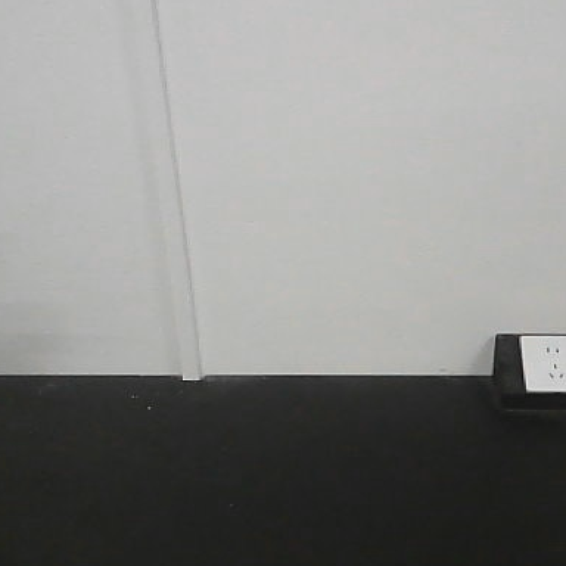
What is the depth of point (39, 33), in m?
0.863
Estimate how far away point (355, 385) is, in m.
1.035
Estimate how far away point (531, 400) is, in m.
0.957
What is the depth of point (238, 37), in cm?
86.8
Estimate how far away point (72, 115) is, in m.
0.908
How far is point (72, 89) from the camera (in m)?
0.895
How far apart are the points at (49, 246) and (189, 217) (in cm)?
20.6
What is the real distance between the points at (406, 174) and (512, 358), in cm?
28.6
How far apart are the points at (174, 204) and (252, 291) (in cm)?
15.5
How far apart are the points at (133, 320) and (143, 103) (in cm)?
30.1
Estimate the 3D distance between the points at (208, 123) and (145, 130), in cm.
8.2
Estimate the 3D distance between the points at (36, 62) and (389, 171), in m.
0.450
